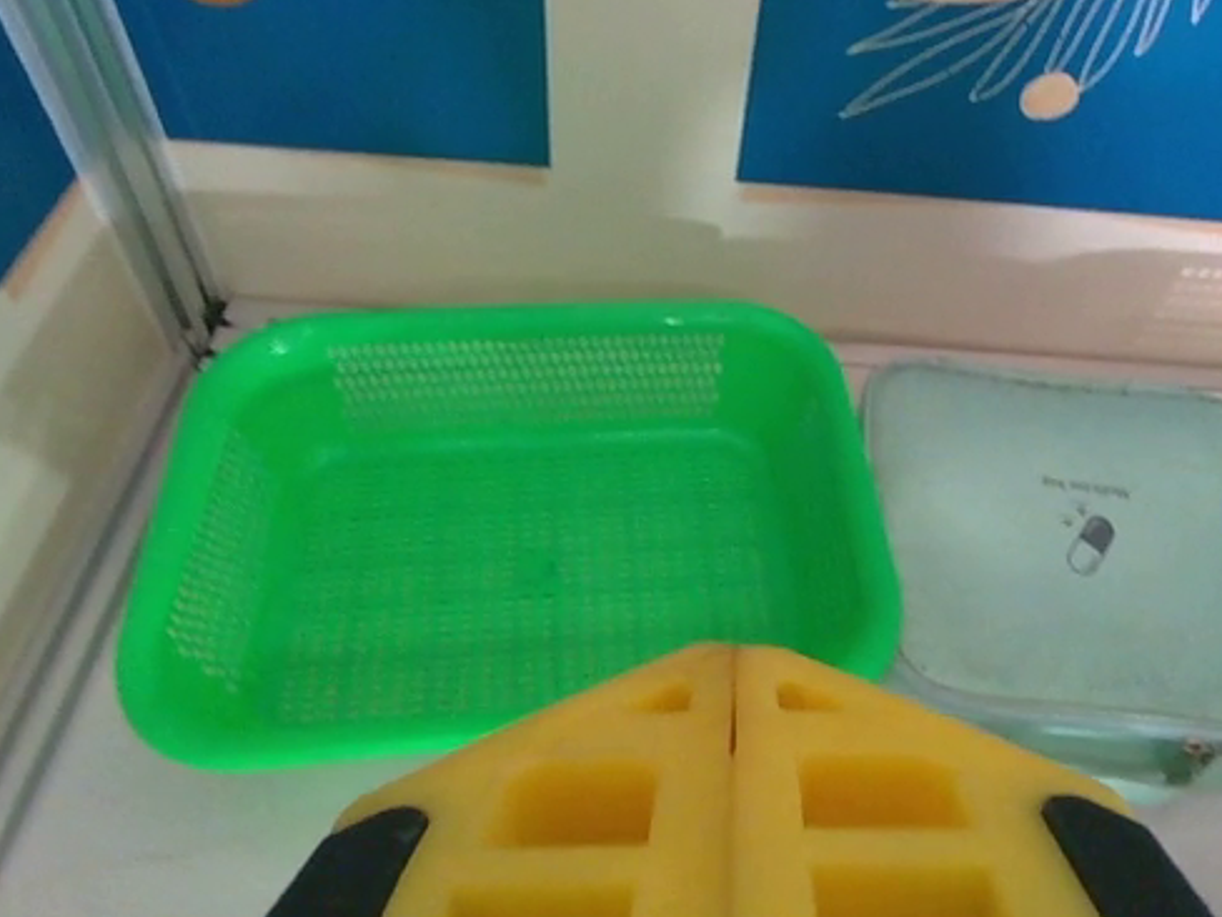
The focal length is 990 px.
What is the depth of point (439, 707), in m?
0.534
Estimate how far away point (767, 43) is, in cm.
58.8
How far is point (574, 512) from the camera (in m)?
0.623
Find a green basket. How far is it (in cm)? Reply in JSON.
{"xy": [431, 522], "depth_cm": 60.9}
